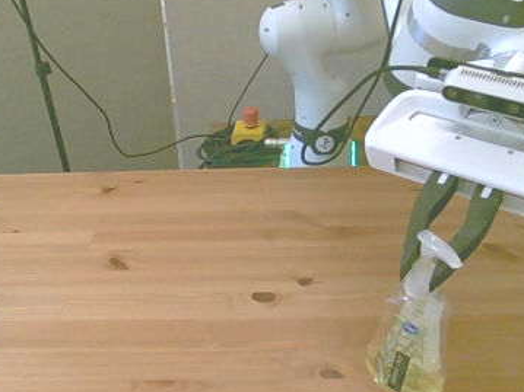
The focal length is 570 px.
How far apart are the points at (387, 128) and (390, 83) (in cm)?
13.8
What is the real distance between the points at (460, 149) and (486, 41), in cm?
11.5
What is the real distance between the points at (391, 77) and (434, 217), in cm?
22.8
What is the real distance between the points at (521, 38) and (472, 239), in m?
0.195
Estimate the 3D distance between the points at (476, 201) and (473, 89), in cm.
10.7
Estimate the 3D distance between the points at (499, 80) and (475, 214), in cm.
12.4
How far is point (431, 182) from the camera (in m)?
0.489
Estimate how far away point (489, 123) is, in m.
0.498
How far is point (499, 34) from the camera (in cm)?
51.6
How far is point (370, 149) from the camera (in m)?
0.528
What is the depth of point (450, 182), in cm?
48.4
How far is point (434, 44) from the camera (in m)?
0.553
